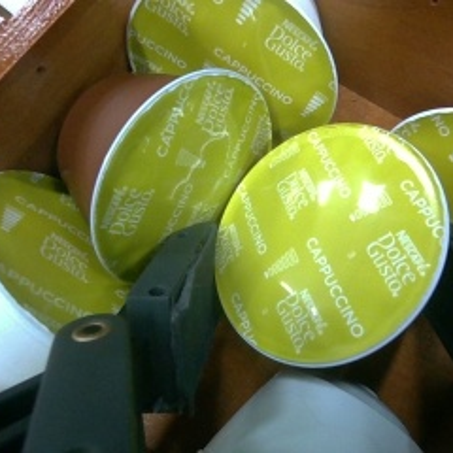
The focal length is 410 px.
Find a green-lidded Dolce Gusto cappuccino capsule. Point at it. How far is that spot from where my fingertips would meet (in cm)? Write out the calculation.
Where the fingertips would meet: at (318, 253), depth ≈ 11.4 cm
Green-lidded Dolce Gusto cappuccino capsule: at (333, 242), depth ≈ 7.2 cm
Ahead = object depth − fingertip depth = 7.2 − 11.4 = -4.2 cm
Right of the fingertips ≈ -0.1 cm
Down from the fingertips ≈ -0.5 cm
Total distance = √(ahead² + right² + down²) = √((-4.2)² + (-0.1)² + (-0.5)²) = 4.2 cm
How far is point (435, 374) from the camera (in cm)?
11.5
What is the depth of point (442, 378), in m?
0.11
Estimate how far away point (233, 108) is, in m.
0.09
